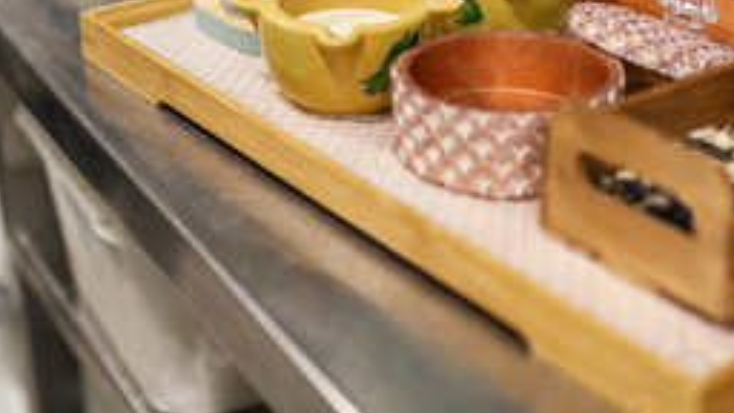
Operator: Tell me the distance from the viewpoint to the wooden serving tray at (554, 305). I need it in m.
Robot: 0.884 m
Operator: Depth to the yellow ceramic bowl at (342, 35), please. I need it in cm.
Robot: 101.5 cm
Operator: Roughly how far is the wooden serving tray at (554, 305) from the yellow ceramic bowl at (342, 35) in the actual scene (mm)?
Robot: 203 mm
